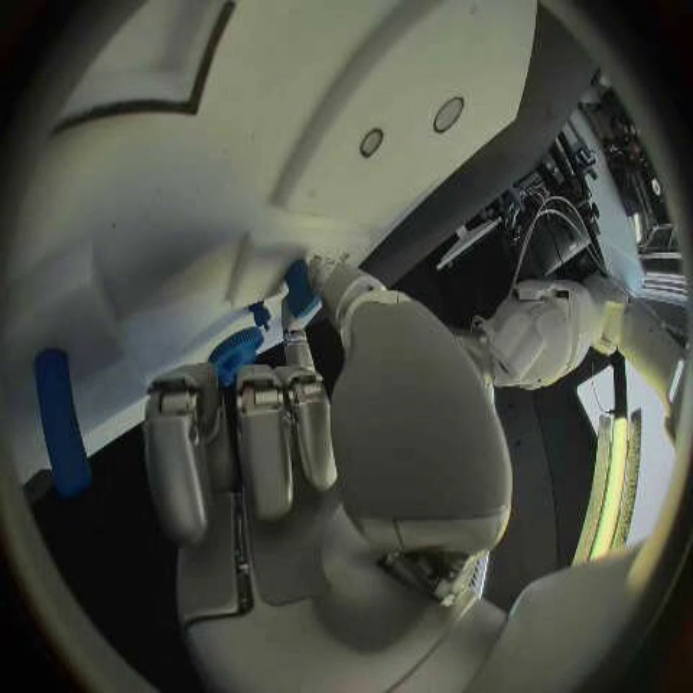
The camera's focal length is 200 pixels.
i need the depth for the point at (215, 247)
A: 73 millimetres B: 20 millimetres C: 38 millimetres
A
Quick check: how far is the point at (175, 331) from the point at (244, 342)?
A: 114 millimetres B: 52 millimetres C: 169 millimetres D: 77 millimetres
D
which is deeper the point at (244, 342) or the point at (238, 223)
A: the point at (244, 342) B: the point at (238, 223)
A
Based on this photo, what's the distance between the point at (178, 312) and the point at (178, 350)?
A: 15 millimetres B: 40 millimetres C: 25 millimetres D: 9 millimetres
B
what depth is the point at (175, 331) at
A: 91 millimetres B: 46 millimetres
A
